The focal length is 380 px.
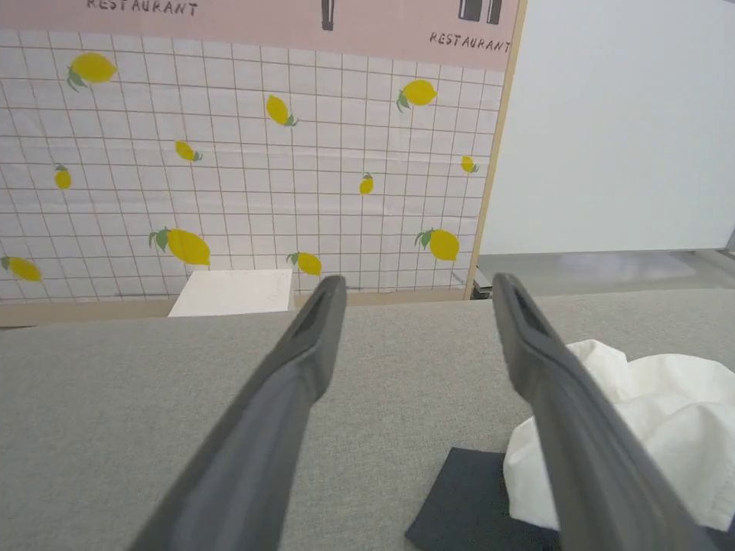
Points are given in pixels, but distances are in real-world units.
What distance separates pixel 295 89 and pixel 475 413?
66.7cm

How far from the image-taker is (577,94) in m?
0.933

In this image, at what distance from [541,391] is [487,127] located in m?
0.824

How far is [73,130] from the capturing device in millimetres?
704

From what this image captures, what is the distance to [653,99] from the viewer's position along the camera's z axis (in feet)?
3.154

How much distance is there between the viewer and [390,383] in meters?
0.311

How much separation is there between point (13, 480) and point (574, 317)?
48.9 centimetres

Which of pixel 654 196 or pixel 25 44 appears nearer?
pixel 25 44

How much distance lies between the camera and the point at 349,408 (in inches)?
11.34

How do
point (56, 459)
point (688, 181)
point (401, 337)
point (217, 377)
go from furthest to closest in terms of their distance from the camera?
point (688, 181) → point (401, 337) → point (217, 377) → point (56, 459)

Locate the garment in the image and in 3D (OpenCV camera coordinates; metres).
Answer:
[682, 428], at (0.155, 0.076, 0.168)

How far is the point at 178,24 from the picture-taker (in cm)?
64.1

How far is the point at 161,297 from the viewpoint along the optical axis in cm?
90.1

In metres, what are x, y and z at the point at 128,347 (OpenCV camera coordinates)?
(-0.212, 0.064, 0.352)

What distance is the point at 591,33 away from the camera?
85.8cm

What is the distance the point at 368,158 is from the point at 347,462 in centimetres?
65.9

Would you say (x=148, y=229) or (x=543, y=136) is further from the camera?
(x=543, y=136)

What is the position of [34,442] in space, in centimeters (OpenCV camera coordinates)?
(-22.3, 11.2, 26.4)
